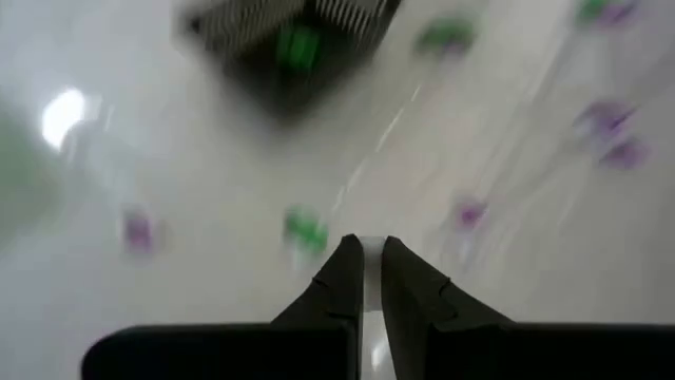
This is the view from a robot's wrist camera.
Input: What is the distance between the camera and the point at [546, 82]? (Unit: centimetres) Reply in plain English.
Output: Measured from the camera, the point at [546, 82] is 31.3 centimetres away.
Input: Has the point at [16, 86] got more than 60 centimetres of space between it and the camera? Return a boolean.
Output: false
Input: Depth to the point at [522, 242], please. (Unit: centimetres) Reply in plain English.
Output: The distance from the camera to the point at [522, 242] is 24.6 centimetres.
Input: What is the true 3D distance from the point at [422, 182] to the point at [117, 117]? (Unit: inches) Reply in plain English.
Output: distance from the point at [422, 182] to the point at [117, 117] is roughly 9.9 inches
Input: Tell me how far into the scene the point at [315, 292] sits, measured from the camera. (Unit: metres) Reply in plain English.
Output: Measured from the camera, the point at [315, 292] is 0.069 metres away.
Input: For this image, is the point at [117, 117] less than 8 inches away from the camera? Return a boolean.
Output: false
